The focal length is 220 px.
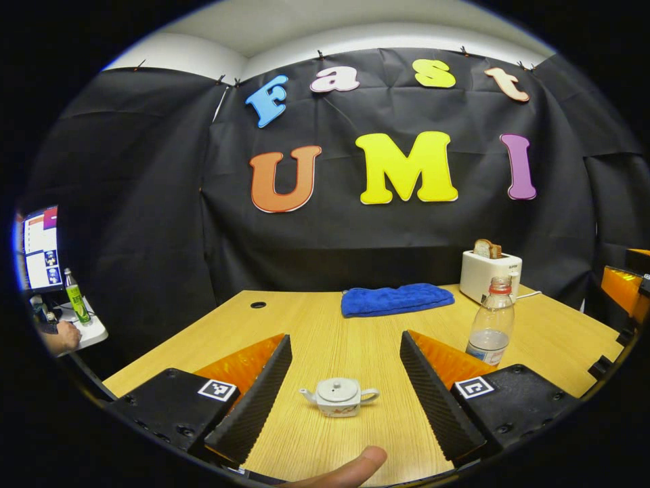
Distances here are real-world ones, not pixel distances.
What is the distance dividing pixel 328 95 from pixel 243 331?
103.3cm

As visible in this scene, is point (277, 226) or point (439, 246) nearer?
point (439, 246)

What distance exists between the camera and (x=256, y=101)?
83.1cm

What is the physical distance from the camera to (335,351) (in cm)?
39.4

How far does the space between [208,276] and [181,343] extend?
0.518 metres

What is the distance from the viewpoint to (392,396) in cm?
23.7

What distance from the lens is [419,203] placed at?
65.4 centimetres

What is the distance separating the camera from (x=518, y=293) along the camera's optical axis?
1.548 feet

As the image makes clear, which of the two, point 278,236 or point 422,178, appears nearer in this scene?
point 422,178

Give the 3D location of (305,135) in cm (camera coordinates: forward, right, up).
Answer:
(77.6, -8.9, 49.5)

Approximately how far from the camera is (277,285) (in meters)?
0.816

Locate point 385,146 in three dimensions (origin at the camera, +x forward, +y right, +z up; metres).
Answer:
(0.667, 0.203, 0.389)

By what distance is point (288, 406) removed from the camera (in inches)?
9.20

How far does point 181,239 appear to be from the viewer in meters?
0.766

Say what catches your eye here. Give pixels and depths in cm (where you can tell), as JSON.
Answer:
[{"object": "clear water bottle", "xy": [491, 321]}, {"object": "folded blue towel", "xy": [396, 299], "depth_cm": 58.1}, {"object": "small white teapot", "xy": [338, 396]}, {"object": "white toaster", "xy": [489, 272], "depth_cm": 44.3}, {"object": "table", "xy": [350, 339], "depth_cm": 43.9}]

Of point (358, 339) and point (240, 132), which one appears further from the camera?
point (240, 132)

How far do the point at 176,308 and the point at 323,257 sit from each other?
26.44 inches

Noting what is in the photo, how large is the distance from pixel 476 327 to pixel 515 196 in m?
0.650
